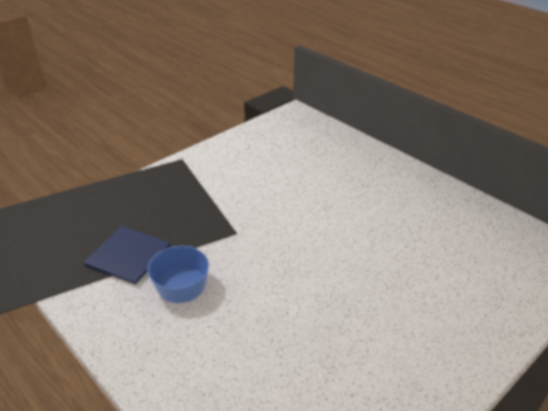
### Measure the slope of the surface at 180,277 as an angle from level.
0°

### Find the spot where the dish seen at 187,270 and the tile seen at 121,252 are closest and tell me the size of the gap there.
2.3 cm

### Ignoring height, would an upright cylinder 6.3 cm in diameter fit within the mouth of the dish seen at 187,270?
Yes

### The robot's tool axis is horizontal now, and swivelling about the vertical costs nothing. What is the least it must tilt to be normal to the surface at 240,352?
90°

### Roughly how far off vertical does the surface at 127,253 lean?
90°

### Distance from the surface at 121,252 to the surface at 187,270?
12.6 cm

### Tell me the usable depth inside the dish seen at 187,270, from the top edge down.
3.9 cm

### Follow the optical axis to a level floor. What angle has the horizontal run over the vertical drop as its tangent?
52°

